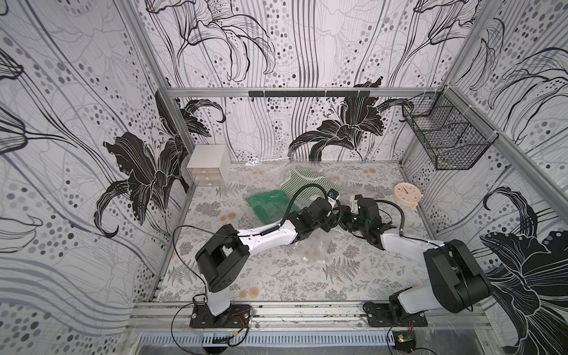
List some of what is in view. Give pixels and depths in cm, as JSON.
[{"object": "white three-drawer organizer", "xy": [208, 165], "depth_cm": 102.5}, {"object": "pink round clock", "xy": [405, 194], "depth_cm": 105.8}]
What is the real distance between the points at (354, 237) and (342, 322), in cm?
32.9
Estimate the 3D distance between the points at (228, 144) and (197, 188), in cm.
28.4
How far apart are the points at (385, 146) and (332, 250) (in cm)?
66.8
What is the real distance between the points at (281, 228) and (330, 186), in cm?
57.8
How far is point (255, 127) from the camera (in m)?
1.101
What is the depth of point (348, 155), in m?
1.250
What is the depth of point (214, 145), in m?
1.172
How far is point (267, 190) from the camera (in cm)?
110.4
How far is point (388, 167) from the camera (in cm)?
121.4
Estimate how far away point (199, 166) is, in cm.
104.1
